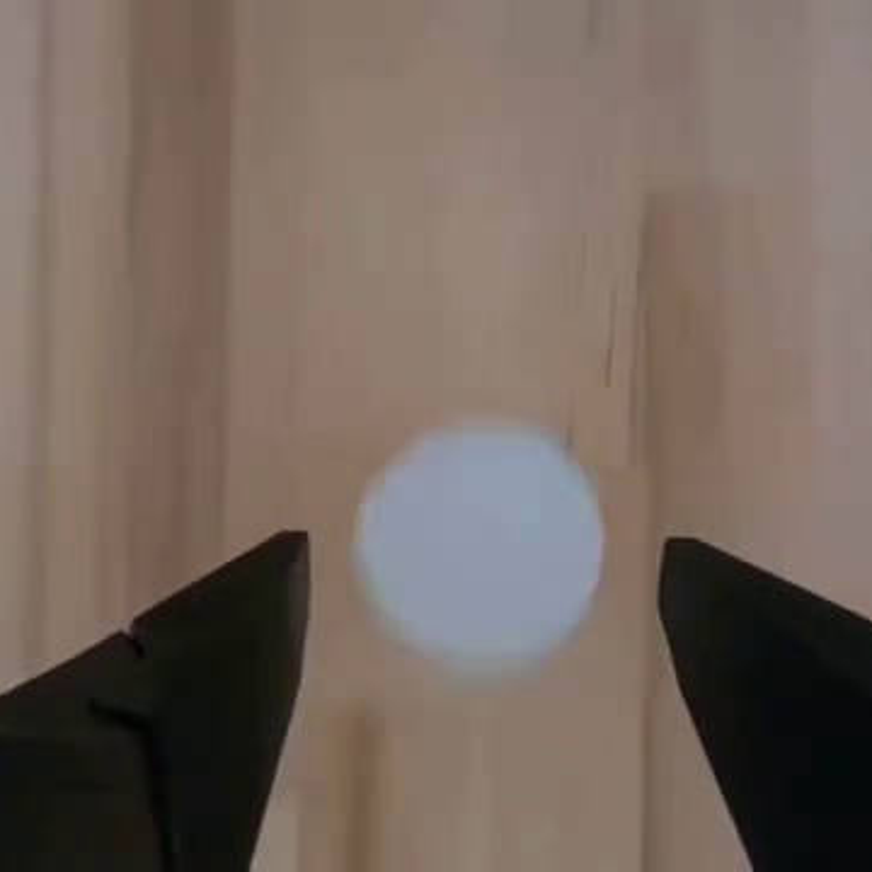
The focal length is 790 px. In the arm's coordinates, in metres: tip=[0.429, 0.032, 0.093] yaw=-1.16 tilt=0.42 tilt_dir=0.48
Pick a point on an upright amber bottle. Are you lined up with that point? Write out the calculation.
Upright amber bottle: at (480, 543)
Where the gripper would land: (493, 562)
Gap right in the image ≈ -0.002 m
Gap up in the image ≈ 0.003 m
Image right, in the arm's axes = (cos(yaw), sin(yaw)) = (cos(-1.16), sin(-1.16)) = (0.399, -0.917)
Image up, in the arm's axes = (-sin(yaw), cos(yaw)) = (0.917, 0.399)
Move = gap right * image right + gap up * image up = -0.002 * (0.399, -0.917) + 0.003 * (0.917, 0.399) = (0.002, 0.003) m
Goal = tip + move = (0.429, 0.032) + (0.002, 0.003) = (0.431, 0.035) m
Length of the move = sqrt(0.002^2 + 0.003^2) = 0.004 m
Lined up (within 0.02 m)? 0.004 < 0.02, so yes
